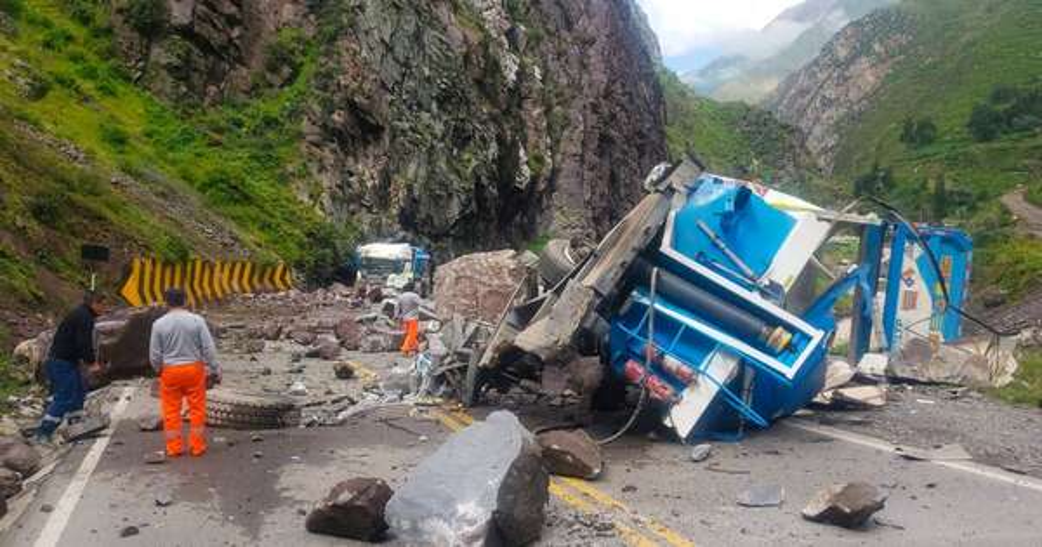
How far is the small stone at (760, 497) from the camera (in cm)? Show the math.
Edge pixels: (737, 496), (784, 496)
True span ≈ 28.3 cm
Span in the image = 784 − 737 = 47 px
Focal length ≈ 910 px
Distance = focal length × true span ÷ span in the image = 910 × 28.3 ÷ 47 = 547.9 cm
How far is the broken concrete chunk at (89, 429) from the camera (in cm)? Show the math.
Edge pixels: (64, 434), (109, 421)
True span ≈ 38.5 cm
Span in the image = √((109 − 64)² + (434 − 421)²) = 47 px
Distance = focal length × true span ÷ span in the image = 910 × 38.5 ÷ 47 = 745.4 cm
